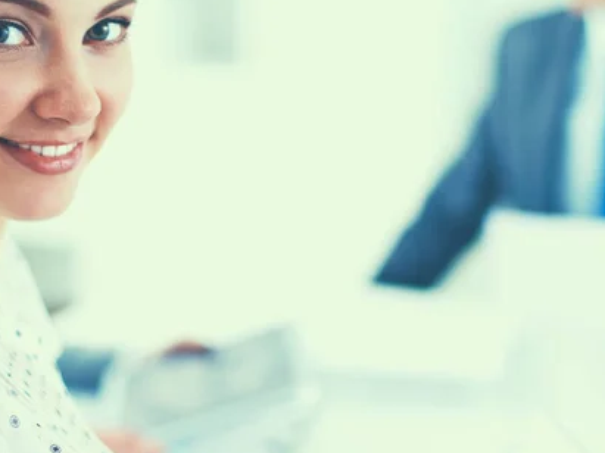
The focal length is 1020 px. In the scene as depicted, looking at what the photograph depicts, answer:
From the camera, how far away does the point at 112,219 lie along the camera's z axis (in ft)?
6.36

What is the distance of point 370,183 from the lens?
148 cm

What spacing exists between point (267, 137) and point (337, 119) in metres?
0.19

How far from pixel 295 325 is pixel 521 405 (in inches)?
11.4

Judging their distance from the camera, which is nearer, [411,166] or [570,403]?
[570,403]

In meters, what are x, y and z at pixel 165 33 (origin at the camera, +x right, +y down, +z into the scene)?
(-0.24, -0.34, 1.79)

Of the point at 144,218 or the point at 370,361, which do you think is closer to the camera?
the point at 370,361

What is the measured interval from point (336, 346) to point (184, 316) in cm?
31

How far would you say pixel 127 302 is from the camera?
5.02 ft

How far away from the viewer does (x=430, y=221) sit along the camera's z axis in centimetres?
142

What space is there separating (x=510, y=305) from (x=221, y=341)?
0.37 meters

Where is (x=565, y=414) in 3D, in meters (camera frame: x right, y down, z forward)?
(0.29, 0.20, 1.10)

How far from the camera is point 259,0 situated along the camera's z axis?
1.54 metres

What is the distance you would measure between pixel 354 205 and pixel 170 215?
1.56 ft

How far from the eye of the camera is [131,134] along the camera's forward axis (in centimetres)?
188

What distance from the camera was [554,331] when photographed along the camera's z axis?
1273 mm

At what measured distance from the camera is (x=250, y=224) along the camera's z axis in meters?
1.71

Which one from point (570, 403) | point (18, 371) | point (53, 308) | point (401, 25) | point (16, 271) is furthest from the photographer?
point (53, 308)

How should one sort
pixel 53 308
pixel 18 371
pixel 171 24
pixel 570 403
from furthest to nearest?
pixel 53 308 → pixel 171 24 → pixel 570 403 → pixel 18 371

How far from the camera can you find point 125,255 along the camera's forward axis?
1.89 m

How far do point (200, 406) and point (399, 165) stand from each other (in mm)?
506

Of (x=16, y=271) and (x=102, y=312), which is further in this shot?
(x=102, y=312)

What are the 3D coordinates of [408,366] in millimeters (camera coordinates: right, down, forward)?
(124, 165, 1193)
